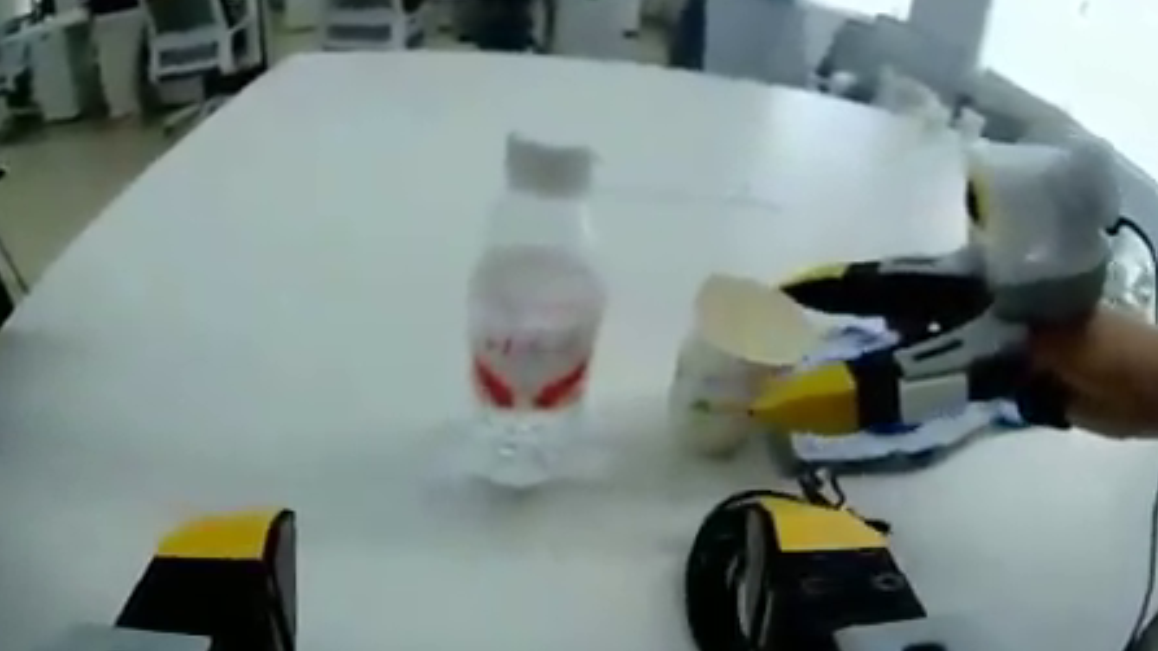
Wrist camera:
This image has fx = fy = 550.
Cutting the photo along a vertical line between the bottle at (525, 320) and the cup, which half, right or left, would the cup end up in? right
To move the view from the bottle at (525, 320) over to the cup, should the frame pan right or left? right
